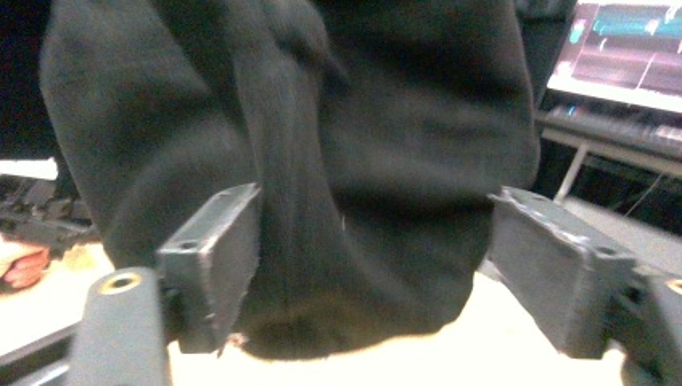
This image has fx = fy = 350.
**Camera distance of the lit monitor at <628, 49>? Use a full sentence.**
From the viewpoint of this photo, the lit monitor at <628, 49> is 1.39 m away.

**What's nearer the camera in this picture, pixel <602, 213> or pixel <58, 201>? Use a full sentence.**
Of pixel <602, 213> and pixel <58, 201>, nearest the camera position is pixel <58, 201>.

**How far away does pixel <631, 94> sit from the point where this was shot? Use a full sentence.**
In this image, the depth of pixel <631, 94> is roughly 1.39 m.

**Checking: how far is pixel <583, 105> from my camera right now? Use a full sentence.**
Seen from the camera, pixel <583, 105> lies at a depth of 1.52 m.

